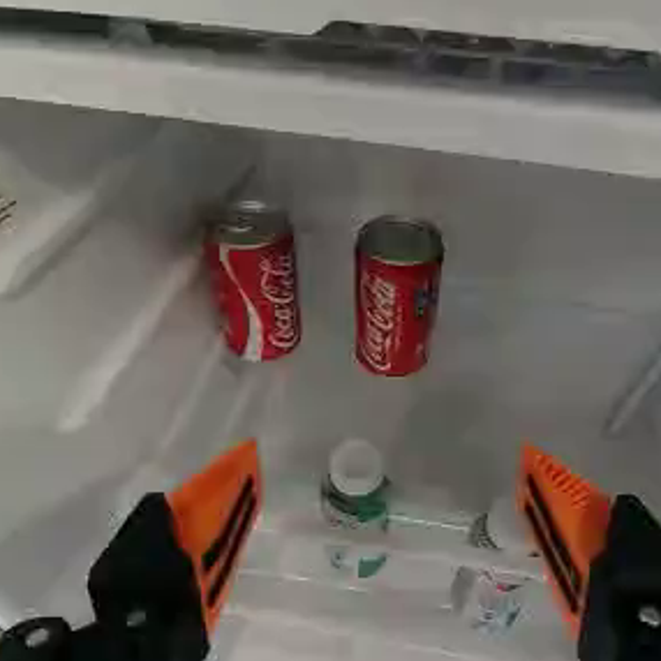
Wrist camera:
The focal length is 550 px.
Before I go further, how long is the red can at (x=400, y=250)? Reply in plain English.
In real life, the red can at (x=400, y=250) is about 0.110 metres long.
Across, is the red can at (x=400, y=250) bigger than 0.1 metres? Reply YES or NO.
NO
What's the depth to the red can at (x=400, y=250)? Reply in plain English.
In camera coordinates, the red can at (x=400, y=250) has a depth of 0.351 metres.
